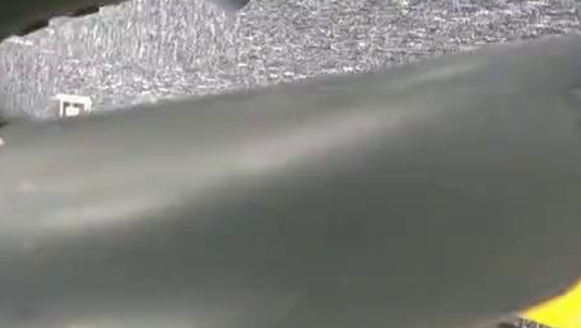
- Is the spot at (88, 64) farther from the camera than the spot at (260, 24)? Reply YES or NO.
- YES
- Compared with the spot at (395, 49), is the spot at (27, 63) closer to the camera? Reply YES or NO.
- NO
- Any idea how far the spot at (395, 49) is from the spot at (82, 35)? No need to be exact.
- 20 inches
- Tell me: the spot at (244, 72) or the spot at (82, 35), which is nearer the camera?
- the spot at (244, 72)
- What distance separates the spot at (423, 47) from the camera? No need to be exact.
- 21 inches
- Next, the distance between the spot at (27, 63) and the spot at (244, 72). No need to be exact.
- 18 inches
